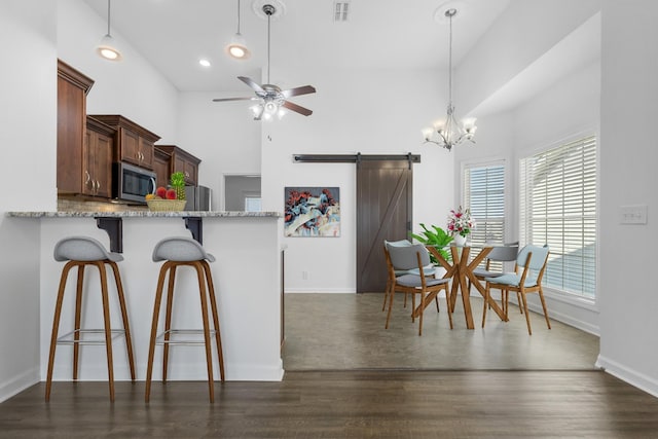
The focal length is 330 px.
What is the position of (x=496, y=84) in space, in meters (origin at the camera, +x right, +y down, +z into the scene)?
(2.05, -1.65, 4.00)

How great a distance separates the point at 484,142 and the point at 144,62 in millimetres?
5150

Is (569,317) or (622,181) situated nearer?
(622,181)

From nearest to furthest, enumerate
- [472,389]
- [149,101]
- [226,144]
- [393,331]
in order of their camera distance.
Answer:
[472,389] < [393,331] < [149,101] < [226,144]

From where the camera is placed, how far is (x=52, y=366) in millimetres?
1994

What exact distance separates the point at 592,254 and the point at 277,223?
10.7ft

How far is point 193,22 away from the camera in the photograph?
158 inches

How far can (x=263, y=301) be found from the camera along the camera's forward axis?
2207 millimetres

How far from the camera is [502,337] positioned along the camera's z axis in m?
3.03

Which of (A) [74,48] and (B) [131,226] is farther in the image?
(A) [74,48]

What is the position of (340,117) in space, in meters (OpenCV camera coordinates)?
(0.19, -1.63, 5.22)

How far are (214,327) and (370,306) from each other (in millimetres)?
2503

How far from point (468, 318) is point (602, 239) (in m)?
1.36

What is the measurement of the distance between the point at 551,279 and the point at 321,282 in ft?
10.1

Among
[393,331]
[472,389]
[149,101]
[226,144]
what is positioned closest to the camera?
[472,389]

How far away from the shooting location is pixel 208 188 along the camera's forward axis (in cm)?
545

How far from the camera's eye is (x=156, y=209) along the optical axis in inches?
84.3

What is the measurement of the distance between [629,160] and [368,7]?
3004mm

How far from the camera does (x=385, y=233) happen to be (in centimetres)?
513

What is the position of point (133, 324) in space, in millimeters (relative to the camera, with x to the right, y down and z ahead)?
(-1322, 708, 2205)

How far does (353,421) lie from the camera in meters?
1.76

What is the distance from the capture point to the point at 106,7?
12.4ft

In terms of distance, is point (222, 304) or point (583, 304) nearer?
point (222, 304)
